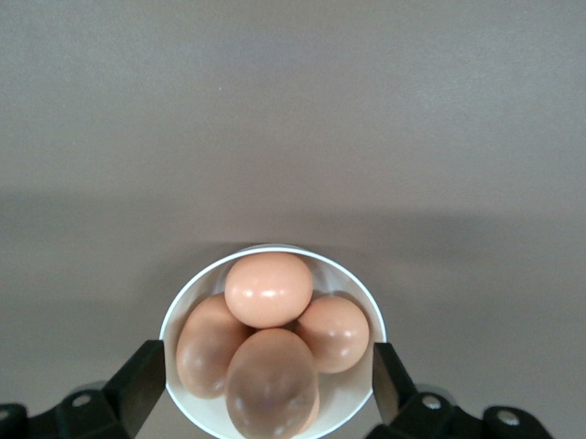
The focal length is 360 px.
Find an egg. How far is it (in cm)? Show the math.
Position in the image: (269, 285)
Endpoints: (225, 290), (312, 290)
Size in the image = 312 - 225 = 87 px
Real size: about 4.4 cm
Depth = focal length * real size / size in the image = 360 * 4.4 / 87 = 18.2 cm
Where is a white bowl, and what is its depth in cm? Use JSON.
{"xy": [344, 390], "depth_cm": 19.7}
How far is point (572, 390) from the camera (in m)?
0.26
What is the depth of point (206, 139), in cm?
19.9
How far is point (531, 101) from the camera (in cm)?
20.6
